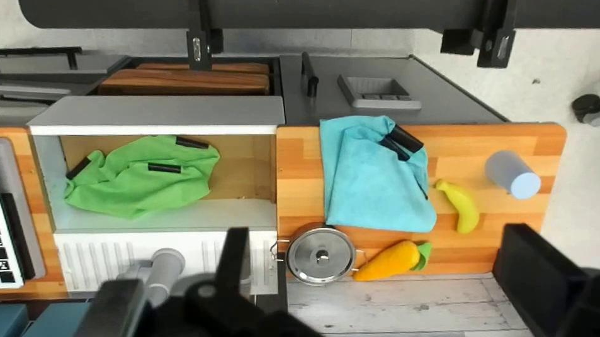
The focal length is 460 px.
Prompt: Which is farther away in this picture, the cup at pixel <513, 173> or the lid at pixel <330, 265>?
(a) the lid
(b) the cup
Response: (a) the lid

Prompt: Which is farther away in this picture, the yellow-orange toy vegetable at pixel <390, 260> or the spot at pixel <500, 109>?
(a) the spot at pixel <500, 109>
(b) the yellow-orange toy vegetable at pixel <390, 260>
Response: (a) the spot at pixel <500, 109>

Prompt: Which is farther away in this picture, the banana at pixel <460, 206> or the spot at pixel <512, 292>?
(a) the banana at pixel <460, 206>
(b) the spot at pixel <512, 292>
Response: (a) the banana at pixel <460, 206>

Prompt: Which is farther away in this picture, the spot at pixel <177, 208> or the spot at pixel <390, 189>?
(a) the spot at pixel <177, 208>
(b) the spot at pixel <390, 189>
Response: (a) the spot at pixel <177, 208>

Prompt: Which is farther away in this picture, the spot at pixel <507, 53> or the blue cloth at pixel <378, 185>?
(a) the spot at pixel <507, 53>
(b) the blue cloth at pixel <378, 185>
Response: (b) the blue cloth at pixel <378, 185>

Prompt: Camera-to-spot at pixel <153, 179> range?
(a) 43.6 centimeters
(b) 70.5 centimeters
Response: (b) 70.5 centimeters

Prompt: The lid at pixel <330, 265> and the blue cloth at pixel <378, 185>: distance?
(a) 8.5 centimeters
(b) 15.1 centimeters
Response: (b) 15.1 centimeters

Prompt: What's the straight distance from the spot at pixel <512, 292> over to the cup at pixel <513, 173>?
(a) 46.3 centimeters
(b) 137.0 centimeters
(c) 95.4 centimeters
(d) 66.4 centimeters
Response: (a) 46.3 centimeters

